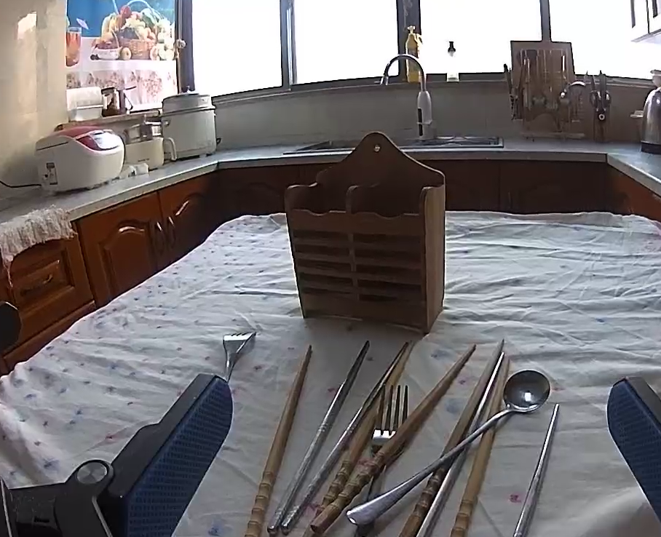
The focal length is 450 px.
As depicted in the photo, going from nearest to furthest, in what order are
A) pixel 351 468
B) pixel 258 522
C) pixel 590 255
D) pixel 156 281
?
pixel 258 522 < pixel 351 468 < pixel 590 255 < pixel 156 281

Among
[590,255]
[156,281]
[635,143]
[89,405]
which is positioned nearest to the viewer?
[89,405]

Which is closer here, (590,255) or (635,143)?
(590,255)

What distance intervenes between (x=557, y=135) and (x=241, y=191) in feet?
4.18

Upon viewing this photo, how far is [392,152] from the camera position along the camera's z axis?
1.457ft

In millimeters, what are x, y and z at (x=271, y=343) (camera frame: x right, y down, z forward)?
(-59, 73, 435)

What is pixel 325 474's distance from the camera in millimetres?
266

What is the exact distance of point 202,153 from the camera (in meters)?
1.98

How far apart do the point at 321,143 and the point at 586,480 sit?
1.86m

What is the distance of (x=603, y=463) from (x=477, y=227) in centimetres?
51.1

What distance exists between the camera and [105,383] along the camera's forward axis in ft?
1.26

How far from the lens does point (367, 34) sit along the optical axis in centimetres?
203.5

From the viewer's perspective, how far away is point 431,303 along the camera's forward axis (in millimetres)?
423

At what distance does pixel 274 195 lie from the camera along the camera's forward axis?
1660 mm

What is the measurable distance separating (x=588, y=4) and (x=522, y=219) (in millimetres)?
1697

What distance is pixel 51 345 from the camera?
459 millimetres

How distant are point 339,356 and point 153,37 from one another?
2392 millimetres

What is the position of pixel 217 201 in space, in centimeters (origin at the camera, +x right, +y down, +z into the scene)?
(-45.4, -25.6, 172.9)

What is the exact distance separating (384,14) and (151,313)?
2001 millimetres

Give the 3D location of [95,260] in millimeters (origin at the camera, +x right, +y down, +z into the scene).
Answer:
(-689, -14, 1177)

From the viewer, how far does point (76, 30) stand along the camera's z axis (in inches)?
63.22

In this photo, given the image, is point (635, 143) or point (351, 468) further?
point (635, 143)

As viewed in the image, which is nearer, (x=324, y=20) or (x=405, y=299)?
(x=405, y=299)
